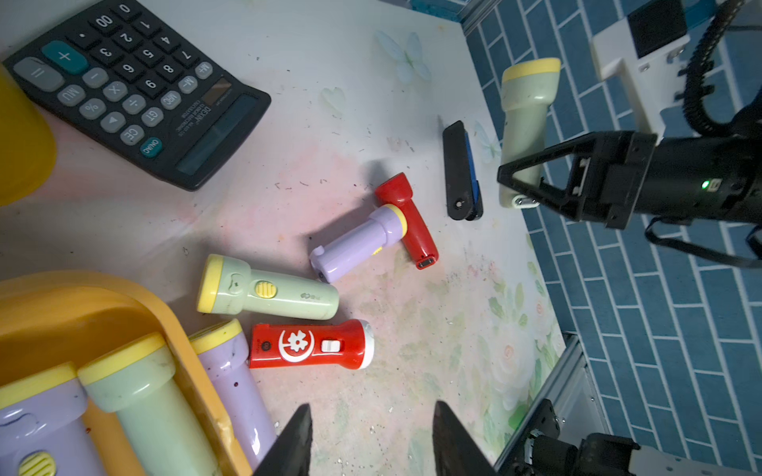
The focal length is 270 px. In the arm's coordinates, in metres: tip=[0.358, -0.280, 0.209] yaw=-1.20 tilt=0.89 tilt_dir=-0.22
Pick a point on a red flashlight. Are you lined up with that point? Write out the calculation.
Red flashlight: pixel (393, 192)
Where the gripper would land if lowered vertically: (261, 357)
Offset right in the image ≈ 0.137 m
Offset up in the image ≈ 0.173 m
Image right, in the arm's axes = (cos(yaw), sin(yaw)) = (cos(-1.20), sin(-1.20)) = (0.362, -0.932)
Image up, in the arm's axes = (-sin(yaw), cos(yaw)) = (0.932, 0.362)
Move = offset right * image right + offset up * image up = 0.137 * (0.362, -0.932) + 0.173 * (0.932, 0.362) = (0.211, -0.065) m
Goal = tip + move = (0.358, -0.280) + (0.211, -0.065) = (0.569, -0.345) m
Distance to move = sqrt(0.211^2 + (-0.065)^2) = 0.221 m
Lined up (within 0.02 m)? 0.221 >= 0.02, so no
